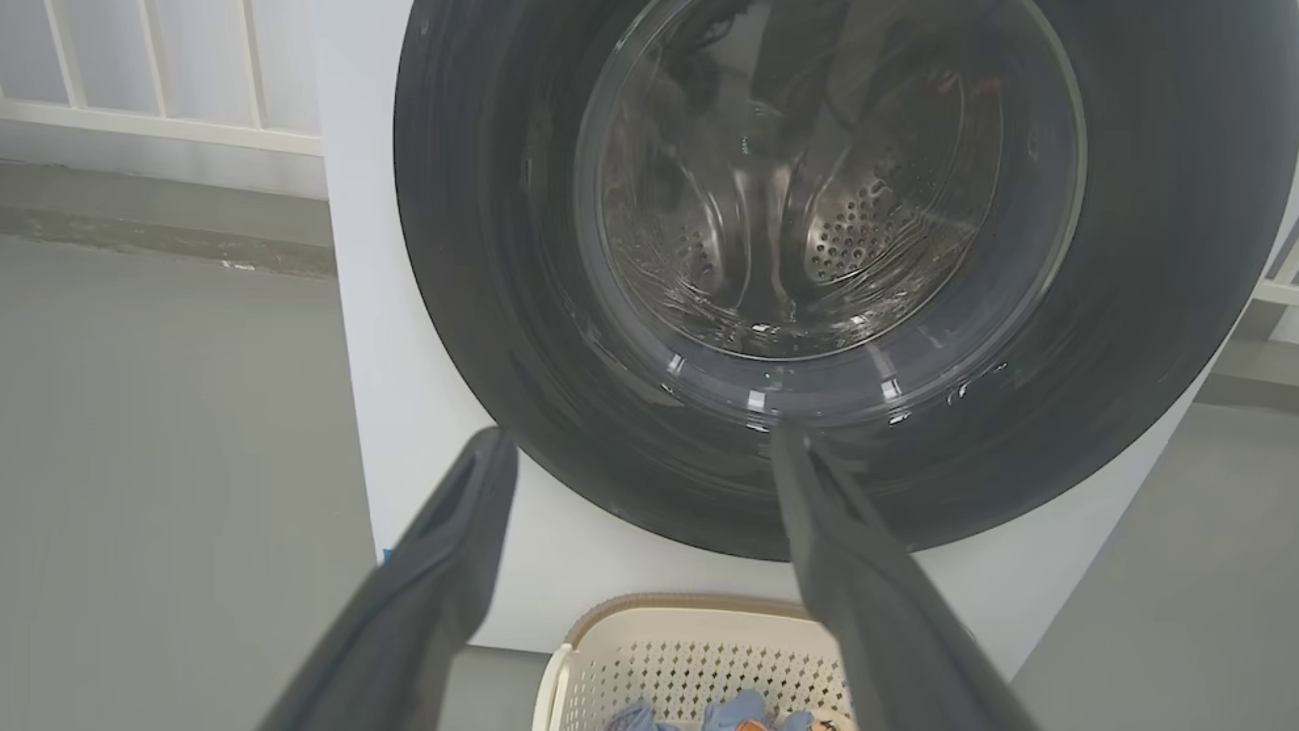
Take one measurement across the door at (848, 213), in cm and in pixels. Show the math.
Real span: about 46.8 cm
Opposite edges: (400, 213), (1281, 213)
Span in the image = 1281 - 400 = 881 px
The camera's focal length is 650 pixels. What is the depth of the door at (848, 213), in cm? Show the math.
Distance = focal length * real span / span in the image = 650 * 46.8 / 881 = 34.5 cm
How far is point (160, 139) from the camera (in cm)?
125.0
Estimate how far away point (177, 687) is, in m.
0.53
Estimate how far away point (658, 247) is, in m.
0.44
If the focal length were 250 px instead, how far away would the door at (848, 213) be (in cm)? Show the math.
Distance = focal length * real span / span in the image = 250 * 46.8 / 881 = 13.3 cm
